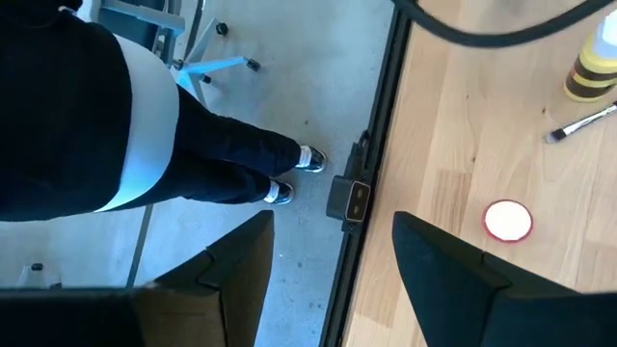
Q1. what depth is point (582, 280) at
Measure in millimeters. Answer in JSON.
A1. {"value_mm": 266}

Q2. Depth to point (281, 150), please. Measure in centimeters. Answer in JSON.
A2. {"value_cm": 111.7}

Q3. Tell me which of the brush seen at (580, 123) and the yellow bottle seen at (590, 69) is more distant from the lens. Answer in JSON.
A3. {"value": "brush"}

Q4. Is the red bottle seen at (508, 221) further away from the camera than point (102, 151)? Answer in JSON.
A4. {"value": false}

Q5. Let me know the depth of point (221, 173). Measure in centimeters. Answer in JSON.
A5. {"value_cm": 98.7}

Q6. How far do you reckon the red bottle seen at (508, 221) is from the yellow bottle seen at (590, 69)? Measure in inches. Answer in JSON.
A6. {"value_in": 5.4}

